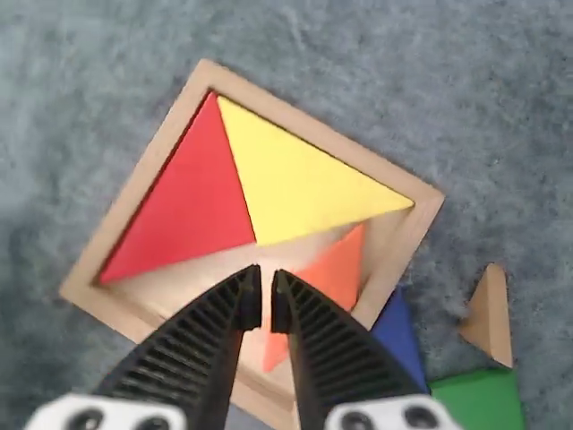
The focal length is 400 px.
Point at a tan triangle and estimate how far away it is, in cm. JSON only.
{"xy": [490, 313], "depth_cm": 16.1}
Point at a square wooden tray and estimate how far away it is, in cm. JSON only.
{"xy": [135, 176], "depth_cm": 17.7}
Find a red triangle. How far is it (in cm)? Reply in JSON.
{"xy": [188, 210], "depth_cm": 17.5}
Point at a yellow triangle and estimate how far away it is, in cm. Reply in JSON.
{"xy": [295, 184], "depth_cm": 17.4}
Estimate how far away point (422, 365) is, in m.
0.17
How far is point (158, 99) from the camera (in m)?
0.18
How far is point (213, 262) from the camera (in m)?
0.18
